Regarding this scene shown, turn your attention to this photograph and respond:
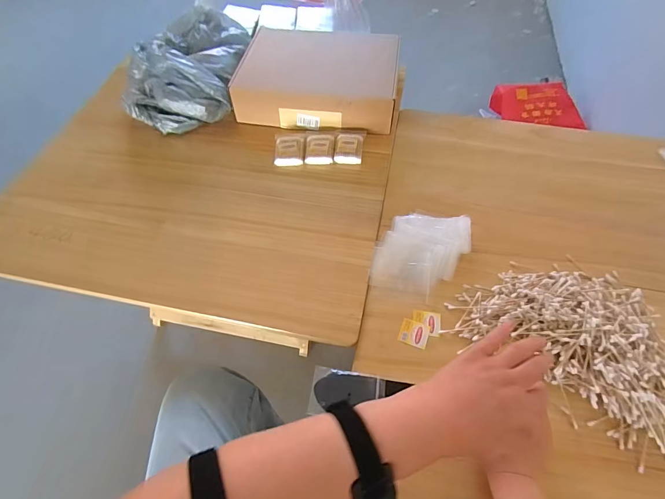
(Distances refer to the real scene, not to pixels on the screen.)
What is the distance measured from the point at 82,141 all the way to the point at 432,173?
30.87 inches

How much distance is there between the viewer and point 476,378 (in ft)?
1.051

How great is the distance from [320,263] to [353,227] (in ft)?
0.304

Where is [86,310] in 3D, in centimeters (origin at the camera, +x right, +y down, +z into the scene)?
(-70.5, 17.4, 100.0)

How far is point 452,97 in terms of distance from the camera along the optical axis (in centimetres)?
159.3

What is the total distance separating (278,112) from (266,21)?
18.48 inches

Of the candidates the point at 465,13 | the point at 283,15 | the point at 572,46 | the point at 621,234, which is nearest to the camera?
the point at 621,234

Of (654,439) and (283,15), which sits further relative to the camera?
(283,15)

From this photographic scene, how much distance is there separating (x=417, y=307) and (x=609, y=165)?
0.527 m

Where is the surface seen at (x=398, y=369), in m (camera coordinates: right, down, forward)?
(0.097, 0.175, 0.508)

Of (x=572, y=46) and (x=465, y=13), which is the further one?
(x=465, y=13)

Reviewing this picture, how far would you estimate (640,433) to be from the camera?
446 mm

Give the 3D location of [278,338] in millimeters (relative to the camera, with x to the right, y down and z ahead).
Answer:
(-152, 249, 975)

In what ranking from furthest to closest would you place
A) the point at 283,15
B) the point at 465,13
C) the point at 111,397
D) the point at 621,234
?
the point at 465,13 > the point at 283,15 > the point at 111,397 > the point at 621,234

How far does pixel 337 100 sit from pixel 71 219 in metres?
0.562

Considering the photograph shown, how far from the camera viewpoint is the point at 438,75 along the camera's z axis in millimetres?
1699

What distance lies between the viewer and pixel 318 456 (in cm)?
24.8

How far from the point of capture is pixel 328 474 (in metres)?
0.247

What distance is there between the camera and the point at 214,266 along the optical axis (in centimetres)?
61.2

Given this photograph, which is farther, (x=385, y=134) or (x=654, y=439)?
(x=385, y=134)

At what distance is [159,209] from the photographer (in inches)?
26.06

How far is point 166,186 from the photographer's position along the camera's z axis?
2.238ft

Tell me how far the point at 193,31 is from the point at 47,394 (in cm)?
103.0
